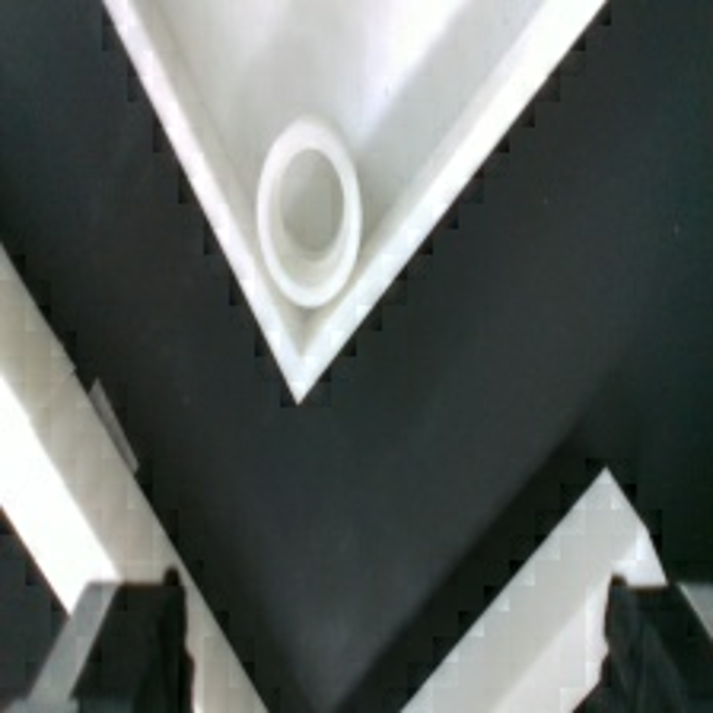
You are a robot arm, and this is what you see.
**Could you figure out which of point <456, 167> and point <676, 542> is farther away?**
It would be point <676, 542>.

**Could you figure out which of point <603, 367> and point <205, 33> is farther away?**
It would be point <603, 367>.

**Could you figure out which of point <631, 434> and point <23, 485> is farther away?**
It would be point <631, 434>.

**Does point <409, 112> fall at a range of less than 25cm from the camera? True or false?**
True.

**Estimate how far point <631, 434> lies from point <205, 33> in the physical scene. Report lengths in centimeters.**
Roughly 18.2cm.

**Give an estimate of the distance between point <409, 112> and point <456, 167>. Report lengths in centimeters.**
Just about 3.2cm.

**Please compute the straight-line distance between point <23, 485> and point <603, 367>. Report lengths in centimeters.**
Around 21.0cm.

